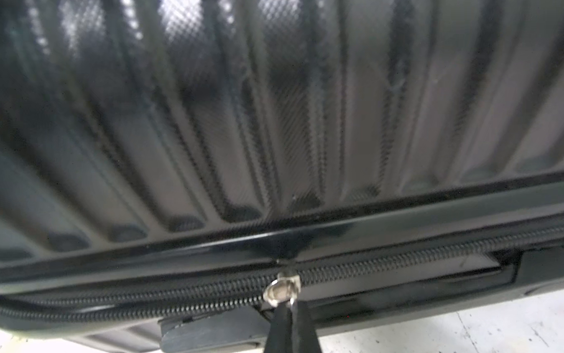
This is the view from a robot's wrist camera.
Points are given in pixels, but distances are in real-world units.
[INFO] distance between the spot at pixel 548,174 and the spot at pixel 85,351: 27.6 centimetres
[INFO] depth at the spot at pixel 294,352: 7.5 centimetres
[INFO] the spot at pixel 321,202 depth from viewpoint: 8.2 centimetres
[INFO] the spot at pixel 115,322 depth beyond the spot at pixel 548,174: 2.8 centimetres
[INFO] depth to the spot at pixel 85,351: 20.8 centimetres
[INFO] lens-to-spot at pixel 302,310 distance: 8.9 centimetres
